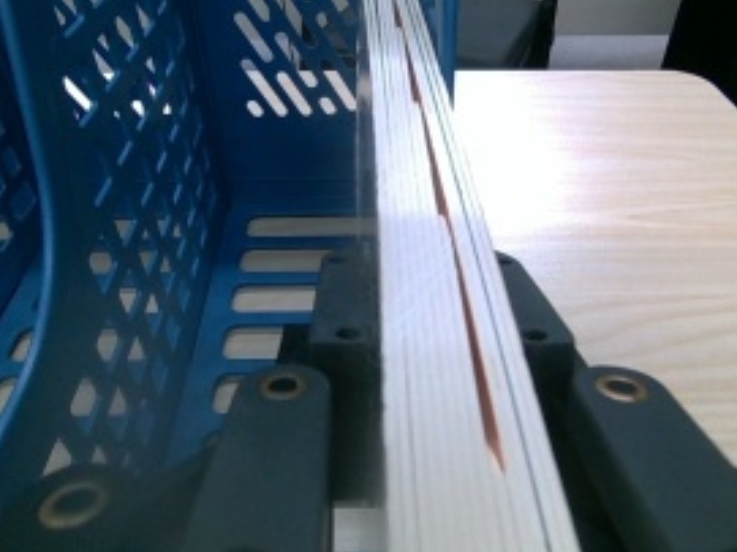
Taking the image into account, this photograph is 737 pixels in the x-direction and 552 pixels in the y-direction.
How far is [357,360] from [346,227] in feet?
0.657

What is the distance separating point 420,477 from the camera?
0.182 ft

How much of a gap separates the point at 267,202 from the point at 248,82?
0.060m

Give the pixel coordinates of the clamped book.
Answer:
(428, 341)

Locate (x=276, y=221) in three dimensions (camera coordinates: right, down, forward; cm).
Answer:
(-4.4, -2.6, 27.9)

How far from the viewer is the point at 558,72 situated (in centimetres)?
40.9

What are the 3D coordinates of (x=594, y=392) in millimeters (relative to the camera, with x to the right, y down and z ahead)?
(28, 14, 73)

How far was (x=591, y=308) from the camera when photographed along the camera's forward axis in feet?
0.817

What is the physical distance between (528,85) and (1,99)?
308mm

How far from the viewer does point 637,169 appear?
323 millimetres

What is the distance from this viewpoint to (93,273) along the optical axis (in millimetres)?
142

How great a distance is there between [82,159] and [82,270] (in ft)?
0.086

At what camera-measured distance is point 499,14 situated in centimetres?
113.2

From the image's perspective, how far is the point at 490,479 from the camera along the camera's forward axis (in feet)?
0.182

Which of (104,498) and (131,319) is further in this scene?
(131,319)

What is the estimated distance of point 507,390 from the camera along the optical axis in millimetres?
63

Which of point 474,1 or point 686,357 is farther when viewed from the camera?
point 474,1

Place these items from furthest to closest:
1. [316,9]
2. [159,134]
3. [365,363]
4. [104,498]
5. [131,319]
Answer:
1. [316,9]
2. [159,134]
3. [131,319]
4. [365,363]
5. [104,498]
